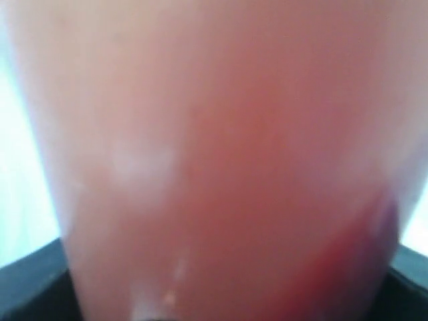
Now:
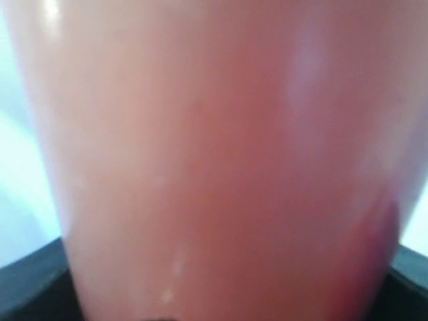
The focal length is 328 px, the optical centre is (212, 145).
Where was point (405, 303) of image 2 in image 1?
on the gripper
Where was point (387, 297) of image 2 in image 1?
on the gripper
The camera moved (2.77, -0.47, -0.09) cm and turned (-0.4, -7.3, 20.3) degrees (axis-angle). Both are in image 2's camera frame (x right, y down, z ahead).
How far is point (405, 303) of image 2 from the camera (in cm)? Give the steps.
Match in image 1: it moves with the camera, so can't triangulate
Depth ~ 7.2 cm
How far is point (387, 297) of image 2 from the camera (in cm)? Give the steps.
Match in image 1: it moves with the camera, so can't triangulate
Depth ~ 7.8 cm
